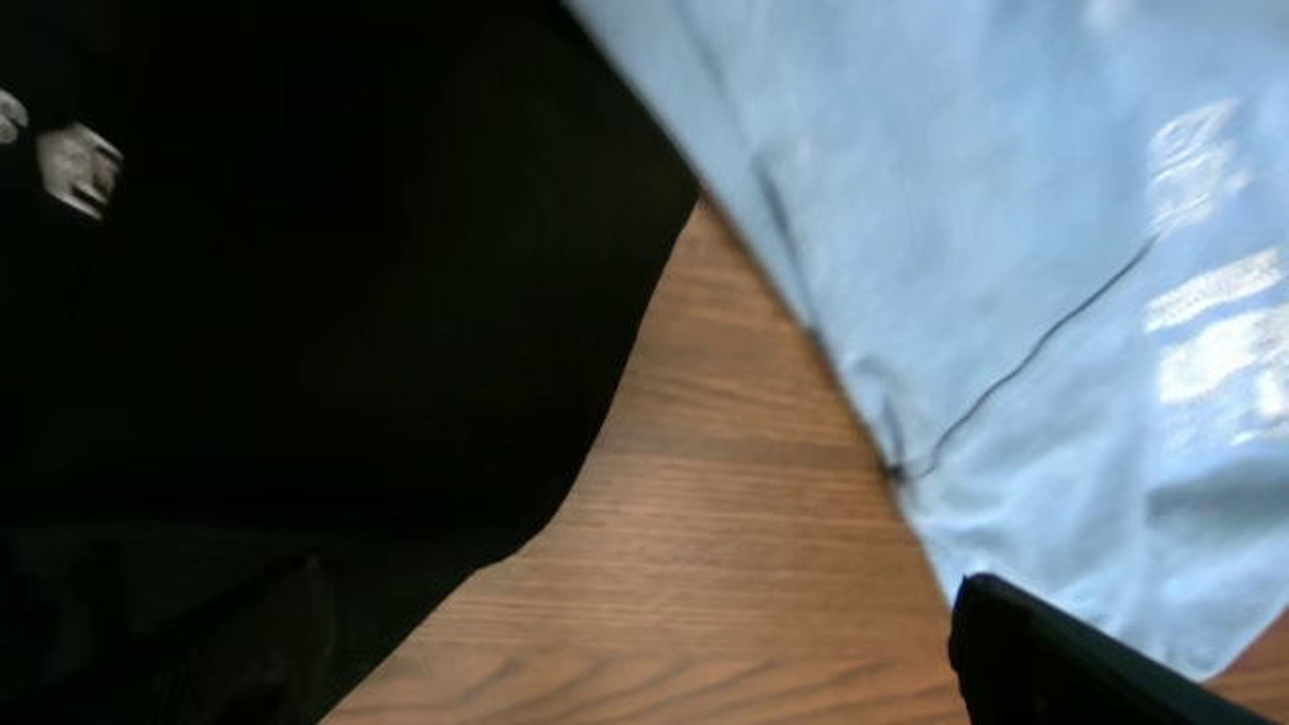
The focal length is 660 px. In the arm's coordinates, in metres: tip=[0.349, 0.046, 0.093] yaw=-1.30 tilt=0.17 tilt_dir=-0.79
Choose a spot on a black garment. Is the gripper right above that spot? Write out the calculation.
Black garment: at (315, 349)
Where the gripper would land: (592, 357)
Gap right in the picture ≈ -0.073 m
Gap up in the picture ≈ 0.006 m
Picture right, in the arm's axes = (cos(yaw), sin(yaw)) = (cos(-1.30), sin(-1.30)) = (0.267, -0.964)
Picture up, in the arm's axes = (-sin(yaw), cos(yaw)) = (0.964, 0.267)
Move = gap right × picture right + gap up × picture up = -0.073 × (0.267, -0.964) + 0.006 × (0.964, 0.267) = (-0.014, 0.072) m
Goal = tip + move = (0.349, 0.046) + (-0.014, 0.072) = (0.335, 0.118) m
Length of the move = √((-0.014)² + 0.072²) = 0.073 m
Lined up (within 0.02 m)? 0.073 ≥ 0.02, so no
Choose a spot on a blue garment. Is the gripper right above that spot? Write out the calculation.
Blue garment: at (991, 168)
Where the gripper would land: (592, 357)
Gap right in the picture ≈ 0.114 m
Gap up in the picture ≈ 0.051 m
Picture right, in the arm's axes = (cos(yaw), sin(yaw)) = (cos(-1.30), sin(-1.30)) = (0.267, -0.964)
Picture up, in the arm's axes = (-sin(yaw), cos(yaw)) = (0.964, 0.267)
Move = gap right × picture right + gap up × picture up = 0.114 × (0.267, -0.964) + 0.051 × (0.964, 0.267) = (0.080, -0.096) m
Goal = tip + move = (0.349, 0.046) + (0.080, -0.096) = (0.429, -0.050) m
Length of the move = √(0.080² + (-0.096)²) = 0.125 m
Lined up (within 0.02 m)? 0.125 ≥ 0.02, so no
